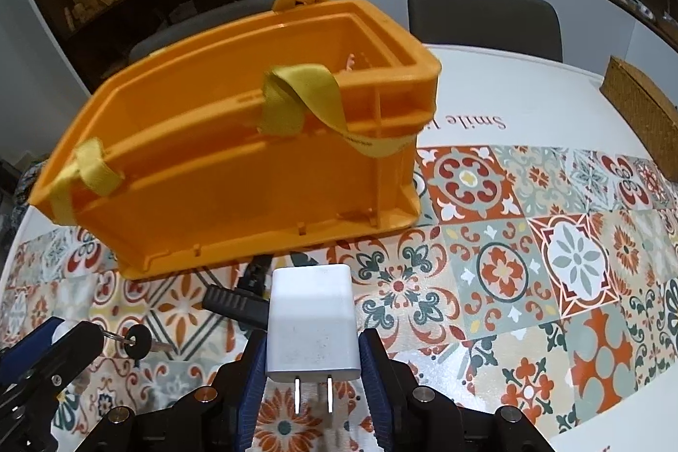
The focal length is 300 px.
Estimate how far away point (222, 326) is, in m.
0.235
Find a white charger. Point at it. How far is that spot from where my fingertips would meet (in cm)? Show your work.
Where the fingertips would meet: pixel (316, 345), depth: about 12.9 cm
White charger: pixel (313, 330), depth: about 11.0 cm
Ahead = object depth - fingertip depth = 11.0 - 12.9 = -1.9 cm
Right of the fingertips: about -0.1 cm
Down from the fingertips: about -1.1 cm
Straight-line distance = sqrt(ahead^2 + right^2 + down^2) = sqrt((-1.9)^2 + (-0.1)^2 + (-1.1)^2) = 2.2 cm
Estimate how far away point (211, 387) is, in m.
0.078
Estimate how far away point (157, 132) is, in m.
0.132
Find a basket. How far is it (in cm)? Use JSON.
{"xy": [164, 165], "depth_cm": 15.5}
